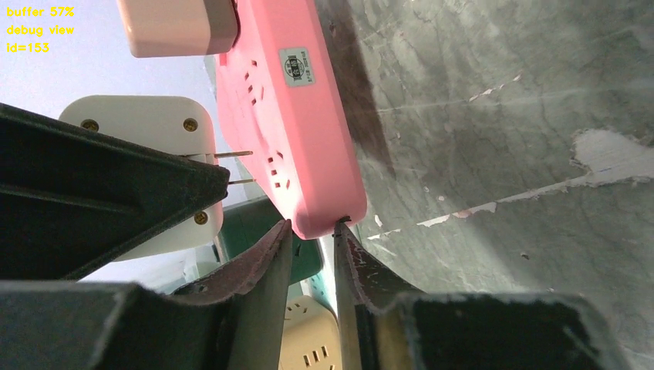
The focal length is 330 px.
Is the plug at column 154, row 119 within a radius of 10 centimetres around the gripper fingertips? Yes.
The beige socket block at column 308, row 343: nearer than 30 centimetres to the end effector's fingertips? Yes.
